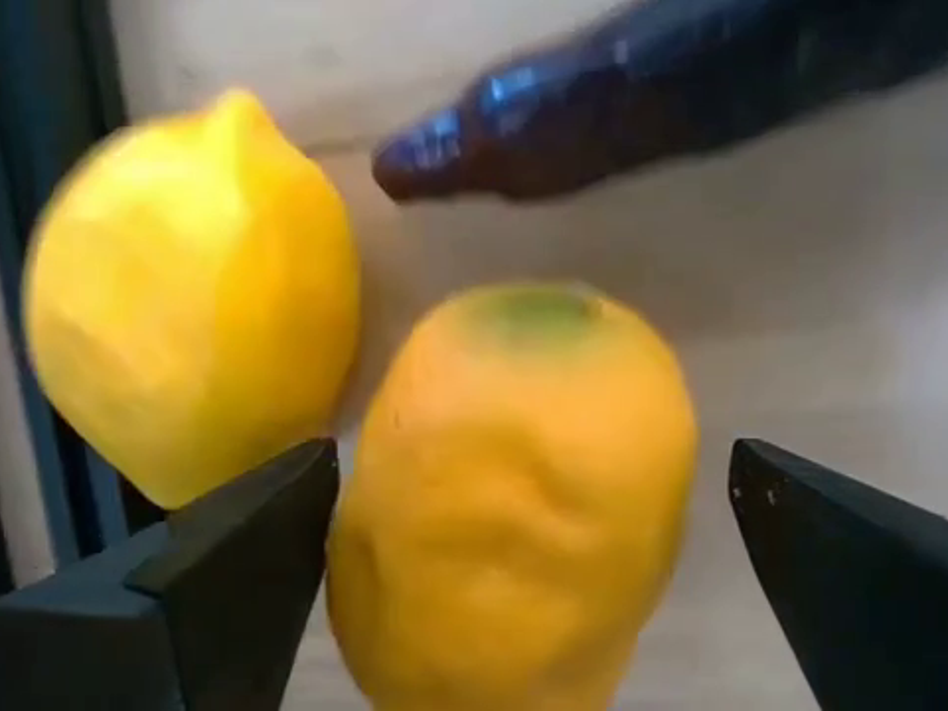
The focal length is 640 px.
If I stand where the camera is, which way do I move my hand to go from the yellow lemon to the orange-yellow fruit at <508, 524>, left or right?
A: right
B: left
A
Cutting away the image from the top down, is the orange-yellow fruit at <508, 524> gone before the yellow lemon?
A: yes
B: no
B
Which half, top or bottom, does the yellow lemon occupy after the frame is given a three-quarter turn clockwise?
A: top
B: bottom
B
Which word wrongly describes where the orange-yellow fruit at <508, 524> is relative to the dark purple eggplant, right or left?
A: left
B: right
B
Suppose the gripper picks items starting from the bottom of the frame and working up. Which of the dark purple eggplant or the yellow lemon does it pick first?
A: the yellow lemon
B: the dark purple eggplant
A
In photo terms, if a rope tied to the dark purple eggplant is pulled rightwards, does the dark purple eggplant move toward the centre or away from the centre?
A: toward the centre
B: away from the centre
B
